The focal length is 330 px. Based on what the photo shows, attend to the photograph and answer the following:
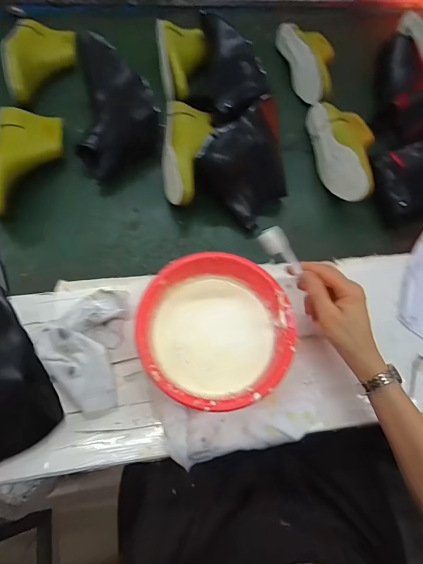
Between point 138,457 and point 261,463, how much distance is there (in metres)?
0.192

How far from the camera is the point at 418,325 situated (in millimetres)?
503

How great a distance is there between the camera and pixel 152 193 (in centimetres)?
60.7

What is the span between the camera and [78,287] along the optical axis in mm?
488

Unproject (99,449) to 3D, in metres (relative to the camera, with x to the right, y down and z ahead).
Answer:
(-0.135, 0.202, 0.404)

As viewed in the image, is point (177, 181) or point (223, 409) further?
point (177, 181)

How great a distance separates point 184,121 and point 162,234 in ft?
0.695

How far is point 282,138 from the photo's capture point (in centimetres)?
68.5

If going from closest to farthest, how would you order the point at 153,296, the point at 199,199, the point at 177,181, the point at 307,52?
the point at 153,296 < the point at 177,181 < the point at 199,199 < the point at 307,52

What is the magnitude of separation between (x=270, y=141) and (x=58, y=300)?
0.425m

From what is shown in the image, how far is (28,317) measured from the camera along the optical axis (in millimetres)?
454

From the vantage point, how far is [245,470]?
1.577 ft

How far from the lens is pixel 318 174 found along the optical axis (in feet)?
2.130

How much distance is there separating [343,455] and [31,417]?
43.8cm

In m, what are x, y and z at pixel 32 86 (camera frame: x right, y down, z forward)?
(-0.352, -0.383, 0.655)

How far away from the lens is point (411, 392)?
0.473m

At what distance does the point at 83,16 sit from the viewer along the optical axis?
31.29 inches

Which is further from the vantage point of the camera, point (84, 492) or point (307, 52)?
point (84, 492)

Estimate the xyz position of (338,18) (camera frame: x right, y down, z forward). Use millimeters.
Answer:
(310, -642, 813)

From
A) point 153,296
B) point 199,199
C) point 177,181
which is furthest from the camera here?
point 199,199

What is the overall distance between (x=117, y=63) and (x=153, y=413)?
608mm

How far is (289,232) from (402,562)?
0.497m

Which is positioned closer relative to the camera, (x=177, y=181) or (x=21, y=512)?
(x=177, y=181)
